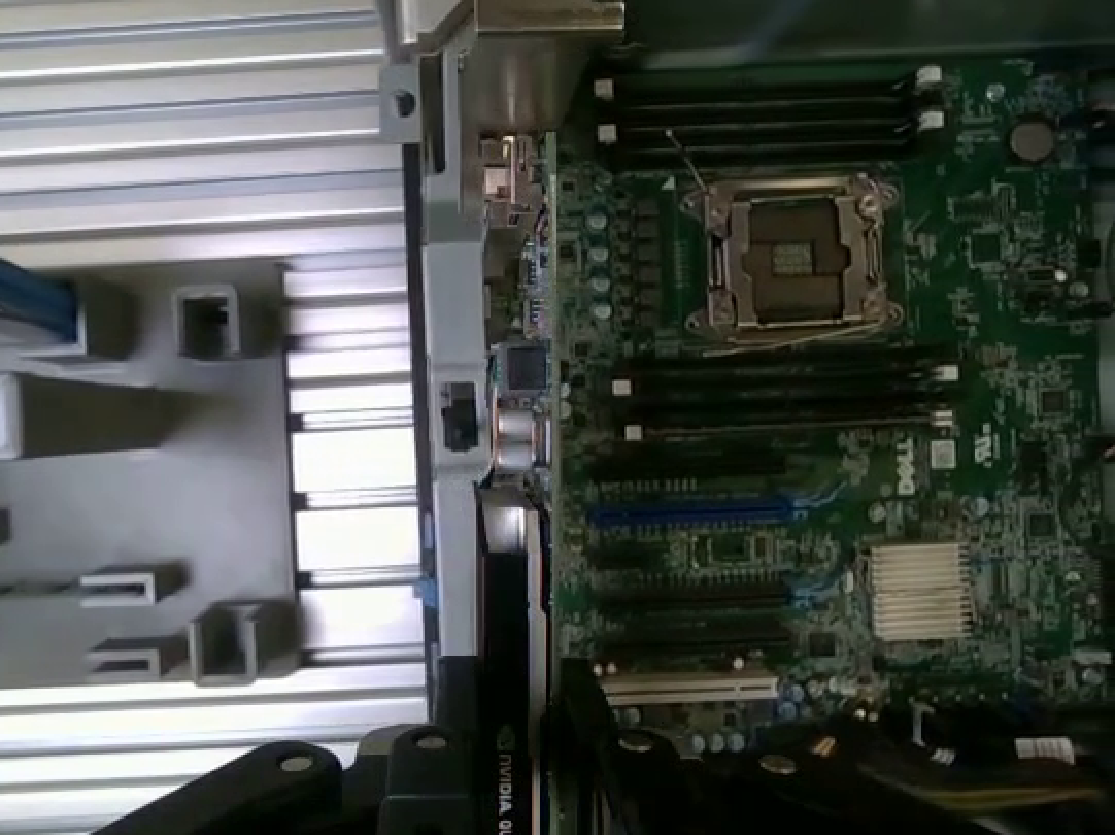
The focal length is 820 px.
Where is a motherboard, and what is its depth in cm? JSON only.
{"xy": [817, 291], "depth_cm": 37.6}
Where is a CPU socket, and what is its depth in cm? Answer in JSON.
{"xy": [794, 240], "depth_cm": 37.6}
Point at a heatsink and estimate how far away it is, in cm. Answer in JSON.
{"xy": [918, 578], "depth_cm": 37.6}
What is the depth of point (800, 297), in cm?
37.6
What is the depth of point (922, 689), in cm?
38.2
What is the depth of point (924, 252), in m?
0.378
